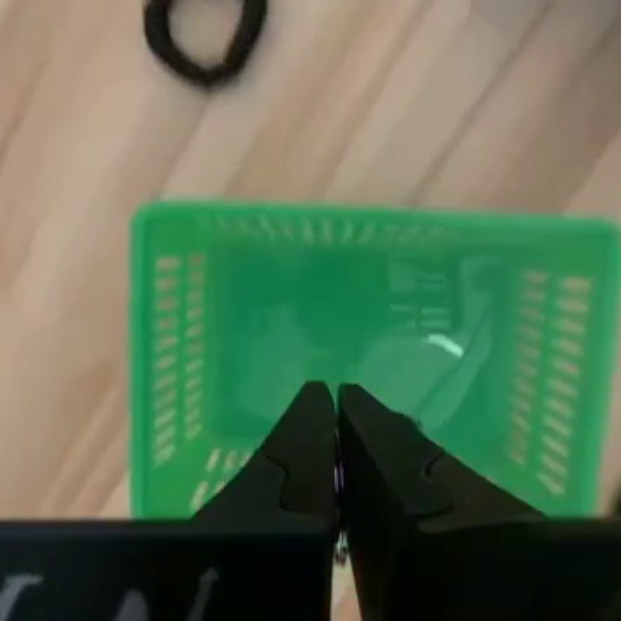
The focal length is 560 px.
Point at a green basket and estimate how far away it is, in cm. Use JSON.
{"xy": [445, 307], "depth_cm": 22.2}
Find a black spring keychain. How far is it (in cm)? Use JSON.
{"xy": [213, 76], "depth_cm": 21.2}
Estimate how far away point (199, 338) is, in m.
0.22
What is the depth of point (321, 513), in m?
0.06
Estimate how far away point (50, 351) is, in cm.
23.8
